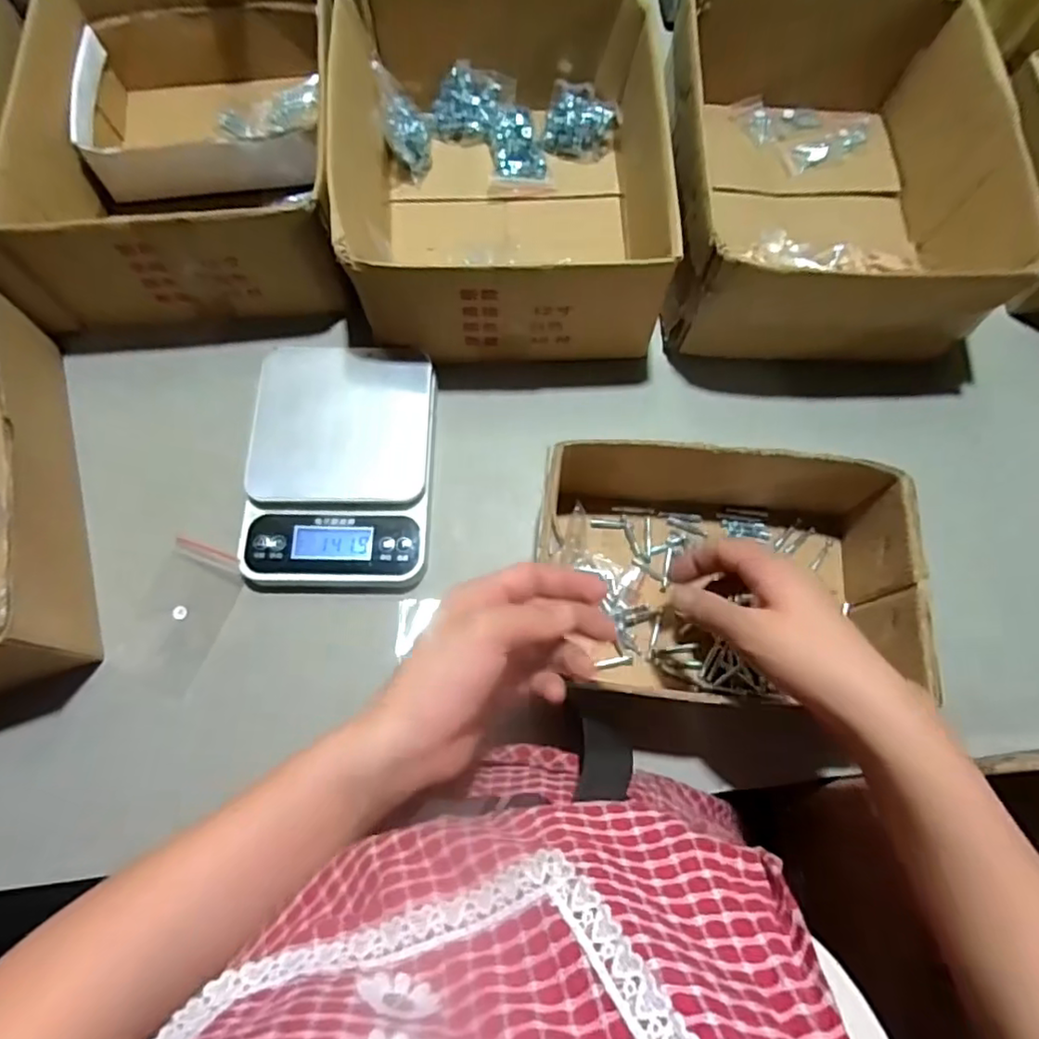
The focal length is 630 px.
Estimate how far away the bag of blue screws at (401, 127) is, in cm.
60.4
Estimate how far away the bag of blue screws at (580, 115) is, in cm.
62.5
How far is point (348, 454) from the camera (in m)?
0.50
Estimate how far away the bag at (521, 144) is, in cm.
62.6
